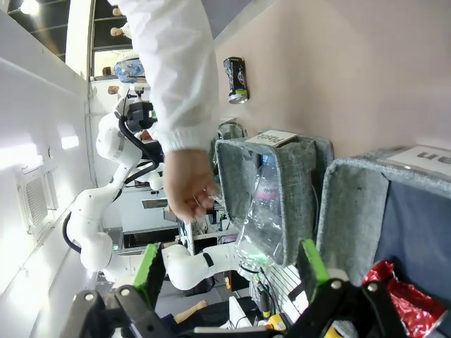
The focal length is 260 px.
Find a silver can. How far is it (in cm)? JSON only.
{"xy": [236, 79], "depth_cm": 67.0}
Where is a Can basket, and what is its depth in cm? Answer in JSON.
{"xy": [352, 212], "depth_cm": 32.0}
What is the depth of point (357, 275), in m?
0.330
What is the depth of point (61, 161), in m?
3.316
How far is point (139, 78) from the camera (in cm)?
365.2
